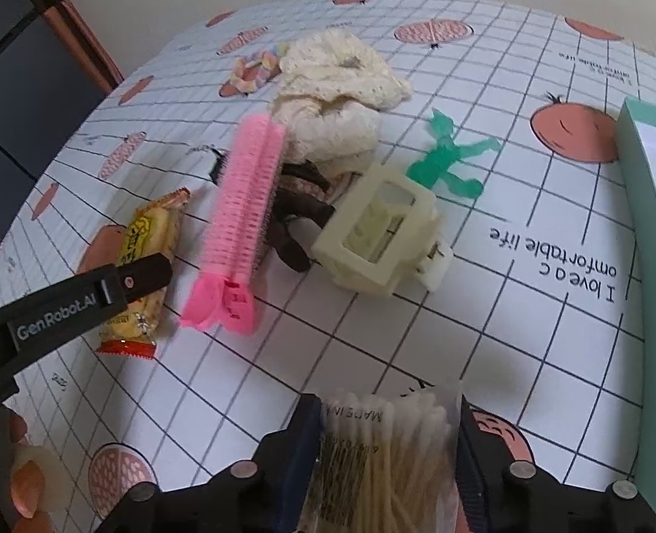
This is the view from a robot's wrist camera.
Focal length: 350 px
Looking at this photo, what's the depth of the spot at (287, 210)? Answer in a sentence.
That's 17.7 cm.
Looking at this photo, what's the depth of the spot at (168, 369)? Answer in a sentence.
That's 17.7 cm.
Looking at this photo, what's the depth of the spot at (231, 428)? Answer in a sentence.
That's 14.9 cm.
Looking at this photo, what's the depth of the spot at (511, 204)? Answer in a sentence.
That's 16.0 cm.
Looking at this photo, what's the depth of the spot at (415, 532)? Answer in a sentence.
That's 7.3 cm.
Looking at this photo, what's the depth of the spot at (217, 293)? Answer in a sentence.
That's 14.5 cm.
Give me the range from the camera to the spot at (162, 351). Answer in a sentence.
That's 18.4 cm.
